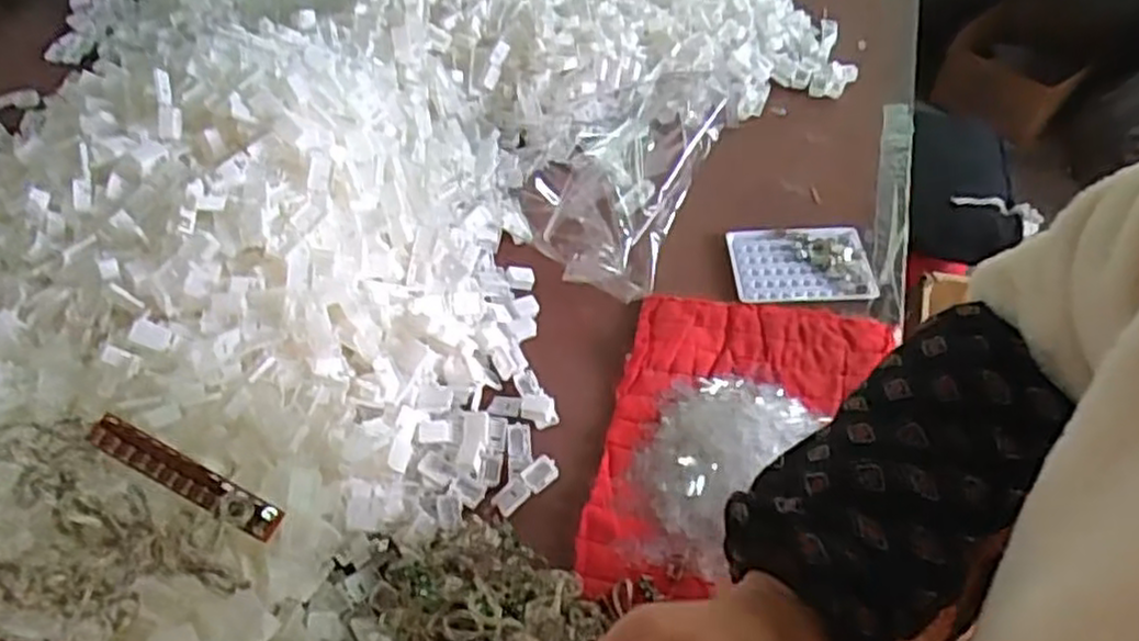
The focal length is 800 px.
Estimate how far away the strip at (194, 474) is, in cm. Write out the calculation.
Edge pixels: (93, 425), (276, 529)
True size ≈ 12.9 cm
Apparent size = √((276 - 93)² + (529 - 425)²) = 210 px
Depth = focal length · true size / apparent size = 800 · 12.9 / 210 = 49.1 cm
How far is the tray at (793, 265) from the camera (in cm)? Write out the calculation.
Edge pixels: (731, 267), (871, 263)
True size ≈ 13.5 cm
Apparent size = √((871 - 731)² + (267 - 263)²) = 140 px
Depth = focal length · true size / apparent size = 800 · 13.5 / 140 = 77.1 cm
